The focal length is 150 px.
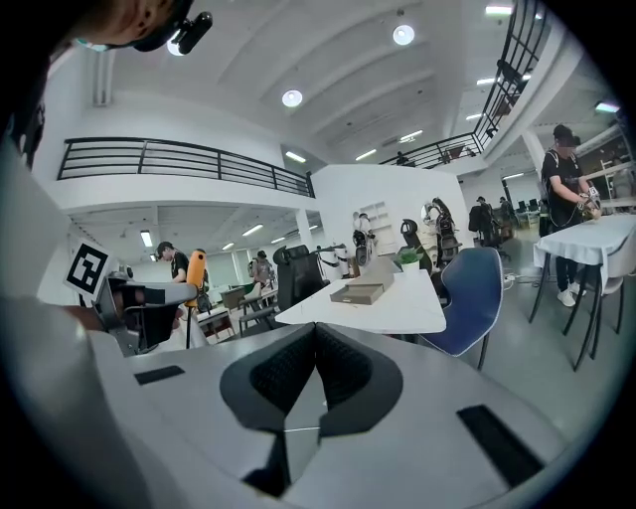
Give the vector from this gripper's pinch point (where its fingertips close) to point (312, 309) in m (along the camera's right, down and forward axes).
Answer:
(-0.023, 0.234, 0.603)

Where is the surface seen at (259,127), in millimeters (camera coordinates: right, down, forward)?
(-1689, -3567, 3421)

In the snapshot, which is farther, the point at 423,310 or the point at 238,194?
the point at 238,194

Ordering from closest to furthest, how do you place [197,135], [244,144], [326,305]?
[326,305]
[197,135]
[244,144]

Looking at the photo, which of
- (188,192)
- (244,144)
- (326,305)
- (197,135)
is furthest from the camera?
(244,144)

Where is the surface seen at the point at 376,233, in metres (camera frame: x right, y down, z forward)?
(1.473, -0.472, 3.674)

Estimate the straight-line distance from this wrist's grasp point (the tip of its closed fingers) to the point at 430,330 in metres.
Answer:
0.402

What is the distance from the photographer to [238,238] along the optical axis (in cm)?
574.1

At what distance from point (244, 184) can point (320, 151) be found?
14.364 ft

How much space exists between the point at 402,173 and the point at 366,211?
1.356 meters

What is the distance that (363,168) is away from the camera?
3737 mm

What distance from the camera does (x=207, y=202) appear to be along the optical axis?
7.527 ft

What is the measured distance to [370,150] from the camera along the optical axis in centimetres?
674.4

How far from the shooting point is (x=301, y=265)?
6.570ft

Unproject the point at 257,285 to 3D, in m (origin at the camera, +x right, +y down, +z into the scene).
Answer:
(-0.891, 0.504, 2.079)

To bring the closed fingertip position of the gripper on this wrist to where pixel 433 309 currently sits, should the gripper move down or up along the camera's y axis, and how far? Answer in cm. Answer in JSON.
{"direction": "down", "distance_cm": 13.9}

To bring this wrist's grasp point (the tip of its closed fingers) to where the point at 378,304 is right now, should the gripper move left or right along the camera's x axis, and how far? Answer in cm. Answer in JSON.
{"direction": "right", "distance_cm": 25.9}

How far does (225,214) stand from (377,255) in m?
3.885

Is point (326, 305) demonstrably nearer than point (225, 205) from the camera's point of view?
Yes

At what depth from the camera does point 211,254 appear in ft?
21.240

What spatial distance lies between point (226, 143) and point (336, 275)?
13.737ft

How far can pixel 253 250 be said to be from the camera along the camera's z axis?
814.8cm

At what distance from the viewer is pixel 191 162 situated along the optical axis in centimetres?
222.4

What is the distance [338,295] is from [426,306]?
40.6 centimetres

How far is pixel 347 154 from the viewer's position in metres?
7.008

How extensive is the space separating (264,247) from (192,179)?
614.1cm

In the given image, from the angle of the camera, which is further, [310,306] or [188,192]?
[188,192]
